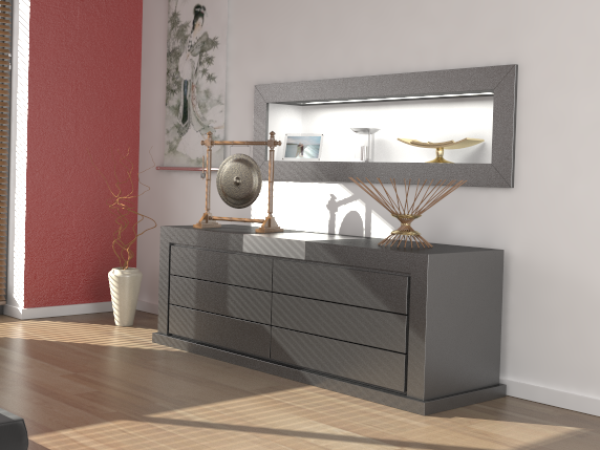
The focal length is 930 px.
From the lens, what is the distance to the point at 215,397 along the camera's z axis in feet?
12.2

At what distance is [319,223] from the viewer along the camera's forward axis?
15.6 ft

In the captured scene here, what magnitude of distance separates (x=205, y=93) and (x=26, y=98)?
1.04 meters

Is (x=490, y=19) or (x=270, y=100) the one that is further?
(x=270, y=100)

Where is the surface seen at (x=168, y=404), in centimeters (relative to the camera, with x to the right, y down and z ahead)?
(-50, 69, 356)

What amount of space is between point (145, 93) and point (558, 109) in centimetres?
284

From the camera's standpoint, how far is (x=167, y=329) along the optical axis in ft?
15.6

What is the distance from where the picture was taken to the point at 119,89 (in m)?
5.71

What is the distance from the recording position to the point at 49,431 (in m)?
3.11

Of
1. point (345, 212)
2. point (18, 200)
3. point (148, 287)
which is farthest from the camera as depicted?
point (148, 287)

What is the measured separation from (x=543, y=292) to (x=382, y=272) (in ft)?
2.19

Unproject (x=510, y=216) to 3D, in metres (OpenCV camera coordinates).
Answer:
(0.87, -0.04, 3.97)

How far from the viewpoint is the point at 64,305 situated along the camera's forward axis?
5511 millimetres

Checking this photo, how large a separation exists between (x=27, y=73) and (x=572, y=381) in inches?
133

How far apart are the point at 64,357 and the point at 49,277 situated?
1.22 metres

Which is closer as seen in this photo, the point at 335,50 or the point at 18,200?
the point at 335,50

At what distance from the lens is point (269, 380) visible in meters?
4.05

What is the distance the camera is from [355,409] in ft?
11.9

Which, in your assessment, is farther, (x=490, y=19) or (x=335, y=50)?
(x=335, y=50)

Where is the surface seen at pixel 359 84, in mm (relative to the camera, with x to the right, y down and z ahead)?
(283, -678, 4515)

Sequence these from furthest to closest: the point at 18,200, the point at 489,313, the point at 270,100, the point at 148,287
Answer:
the point at 148,287 → the point at 18,200 → the point at 270,100 → the point at 489,313

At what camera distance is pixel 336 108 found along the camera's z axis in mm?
4989

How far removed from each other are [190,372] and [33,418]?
97cm
